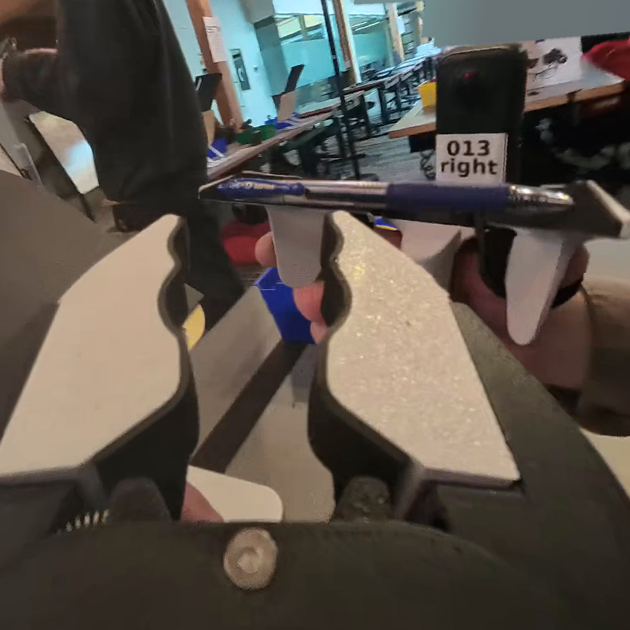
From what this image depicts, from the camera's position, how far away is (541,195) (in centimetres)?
14.0

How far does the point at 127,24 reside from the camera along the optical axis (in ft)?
2.859

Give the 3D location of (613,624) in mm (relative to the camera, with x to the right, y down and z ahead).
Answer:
(31, 32, 58)

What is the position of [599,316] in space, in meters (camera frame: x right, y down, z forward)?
(0.160, -0.004, 0.283)

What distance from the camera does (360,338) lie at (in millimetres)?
86

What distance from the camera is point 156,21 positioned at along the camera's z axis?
0.958 metres

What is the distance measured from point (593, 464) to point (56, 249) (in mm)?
394

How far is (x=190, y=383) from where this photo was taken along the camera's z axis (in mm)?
75

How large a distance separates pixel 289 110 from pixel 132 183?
295.7 centimetres

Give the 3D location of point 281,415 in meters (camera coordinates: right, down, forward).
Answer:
(-0.045, 0.106, 0.512)

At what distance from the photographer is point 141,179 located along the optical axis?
1.070 metres

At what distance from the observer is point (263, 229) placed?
2.886m

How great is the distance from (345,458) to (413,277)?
1.76 inches

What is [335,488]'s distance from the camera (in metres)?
0.414

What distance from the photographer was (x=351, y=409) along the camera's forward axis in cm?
7.4
